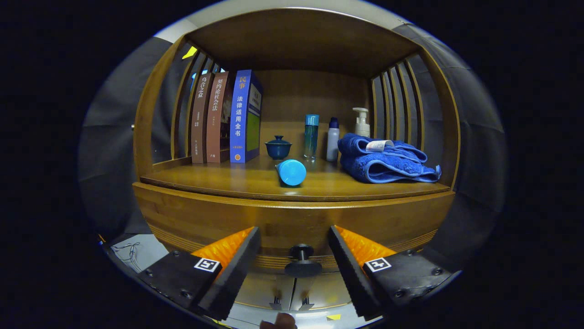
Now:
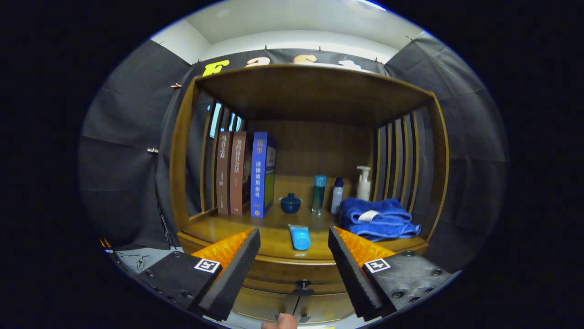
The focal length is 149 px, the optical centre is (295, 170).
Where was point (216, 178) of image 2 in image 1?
[192, 121]
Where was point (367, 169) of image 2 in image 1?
[365, 110]
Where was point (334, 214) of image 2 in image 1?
[330, 161]
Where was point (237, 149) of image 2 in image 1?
[216, 88]
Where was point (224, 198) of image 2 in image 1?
[199, 142]
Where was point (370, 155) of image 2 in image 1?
[365, 104]
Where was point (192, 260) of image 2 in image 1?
on the gripper
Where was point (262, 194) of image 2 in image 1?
[243, 133]
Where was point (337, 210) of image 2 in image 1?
[335, 154]
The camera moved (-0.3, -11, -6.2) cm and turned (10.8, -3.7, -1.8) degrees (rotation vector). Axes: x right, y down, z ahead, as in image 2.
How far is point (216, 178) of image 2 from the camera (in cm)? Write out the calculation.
Match in image 1: (192, 121)
Lens distortion: too large to triangulate
Depth by eye ≈ 36.7 cm
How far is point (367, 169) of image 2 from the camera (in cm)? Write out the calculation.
Match in image 1: (365, 110)
Lens distortion: too large to triangulate
Depth by eye ≈ 43.2 cm
